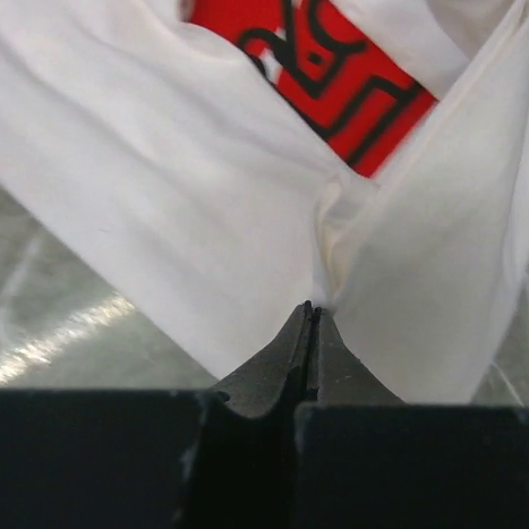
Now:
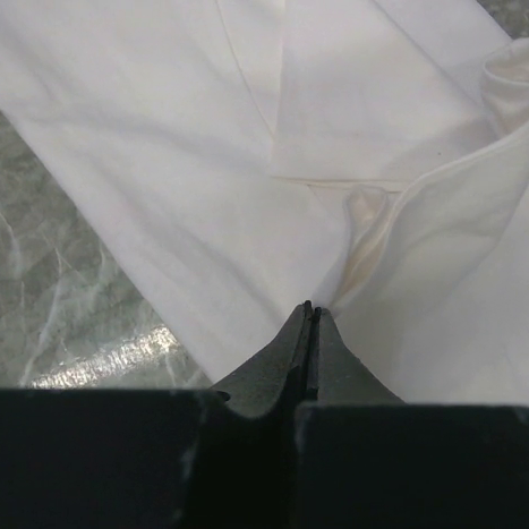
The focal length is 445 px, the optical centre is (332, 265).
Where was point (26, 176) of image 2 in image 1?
out of view
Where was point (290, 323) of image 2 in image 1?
on the gripper
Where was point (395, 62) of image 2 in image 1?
out of view
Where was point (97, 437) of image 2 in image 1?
on the gripper
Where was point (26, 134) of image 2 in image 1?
out of view
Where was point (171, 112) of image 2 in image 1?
out of view
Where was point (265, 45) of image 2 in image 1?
out of view
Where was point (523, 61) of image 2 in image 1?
out of view
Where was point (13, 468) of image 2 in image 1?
on the gripper
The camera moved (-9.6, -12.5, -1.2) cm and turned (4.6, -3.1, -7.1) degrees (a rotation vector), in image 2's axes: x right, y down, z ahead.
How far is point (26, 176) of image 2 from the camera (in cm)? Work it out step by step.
Match in image 1: out of view, so can't triangulate
Depth by eye ≈ 21.8 cm
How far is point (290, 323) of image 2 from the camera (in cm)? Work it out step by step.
Match in image 1: it moves with the camera, so can't triangulate
Depth by eye ≈ 12.7 cm
